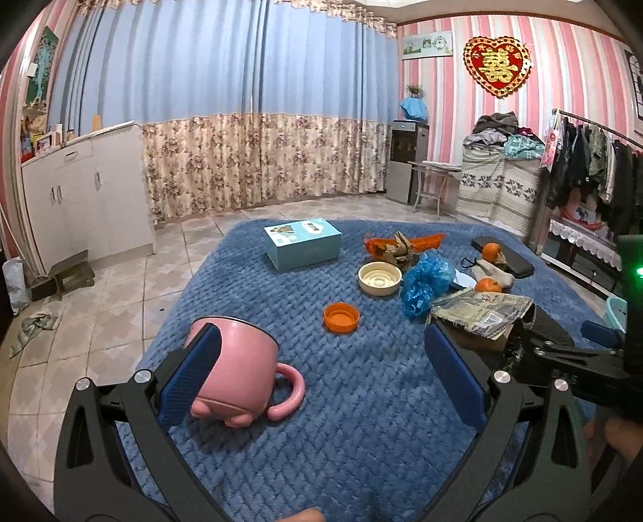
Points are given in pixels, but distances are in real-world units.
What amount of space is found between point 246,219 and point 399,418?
214.4 centimetres

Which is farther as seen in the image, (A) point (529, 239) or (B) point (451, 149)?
(B) point (451, 149)

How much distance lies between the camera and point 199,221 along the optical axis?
207.4 cm

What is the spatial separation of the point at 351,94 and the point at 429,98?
1.000m

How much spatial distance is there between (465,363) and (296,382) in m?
0.161

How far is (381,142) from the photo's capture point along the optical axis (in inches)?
113.57

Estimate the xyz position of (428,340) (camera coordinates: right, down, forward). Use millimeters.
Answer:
(51, 40, 106)

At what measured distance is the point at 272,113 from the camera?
212.2cm

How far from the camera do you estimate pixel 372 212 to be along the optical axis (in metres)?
2.490

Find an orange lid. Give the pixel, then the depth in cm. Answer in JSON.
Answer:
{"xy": [342, 317], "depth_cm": 28.6}

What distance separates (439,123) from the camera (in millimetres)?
2449

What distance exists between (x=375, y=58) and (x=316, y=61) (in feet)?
2.899

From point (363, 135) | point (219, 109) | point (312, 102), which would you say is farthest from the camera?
point (363, 135)

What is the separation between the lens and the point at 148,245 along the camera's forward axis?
4.798ft

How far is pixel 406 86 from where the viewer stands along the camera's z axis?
2546 millimetres

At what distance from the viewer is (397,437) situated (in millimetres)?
154

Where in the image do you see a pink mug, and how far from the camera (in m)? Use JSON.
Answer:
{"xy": [237, 370], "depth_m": 0.144}

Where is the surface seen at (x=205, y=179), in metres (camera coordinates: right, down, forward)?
(-1.073, -0.708, 2.044)

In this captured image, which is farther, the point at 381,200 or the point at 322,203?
the point at 381,200
